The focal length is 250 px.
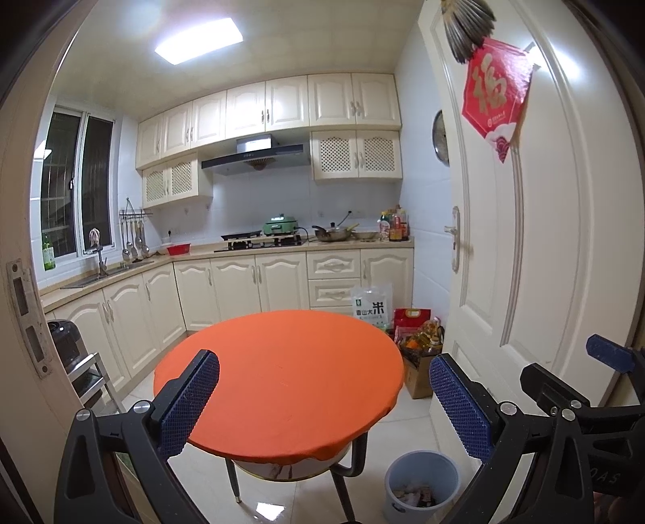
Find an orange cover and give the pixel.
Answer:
(281,375)

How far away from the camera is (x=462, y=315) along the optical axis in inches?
28.52

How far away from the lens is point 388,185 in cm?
230.8

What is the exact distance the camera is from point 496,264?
50.7cm

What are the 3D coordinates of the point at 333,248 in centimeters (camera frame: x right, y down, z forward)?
(9.5, -20.4, 197.2)

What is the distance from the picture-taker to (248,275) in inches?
82.23

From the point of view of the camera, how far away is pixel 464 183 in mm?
650

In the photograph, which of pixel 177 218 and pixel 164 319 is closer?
pixel 164 319

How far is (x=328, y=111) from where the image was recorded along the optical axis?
191.1 centimetres

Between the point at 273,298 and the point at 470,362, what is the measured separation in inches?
67.40

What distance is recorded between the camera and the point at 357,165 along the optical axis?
6.811 ft

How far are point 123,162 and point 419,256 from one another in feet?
9.381

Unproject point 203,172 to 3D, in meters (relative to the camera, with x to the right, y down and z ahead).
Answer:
(-1.187, -1.031, 2.252)

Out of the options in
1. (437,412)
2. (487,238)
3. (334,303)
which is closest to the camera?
(487,238)

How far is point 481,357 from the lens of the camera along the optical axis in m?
0.551

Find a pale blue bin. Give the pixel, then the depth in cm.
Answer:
[420,481], 63.2 cm

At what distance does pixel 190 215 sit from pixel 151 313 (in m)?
1.330

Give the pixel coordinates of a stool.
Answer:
(86, 375)

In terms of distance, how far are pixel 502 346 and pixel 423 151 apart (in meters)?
1.457

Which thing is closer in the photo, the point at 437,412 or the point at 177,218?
the point at 437,412
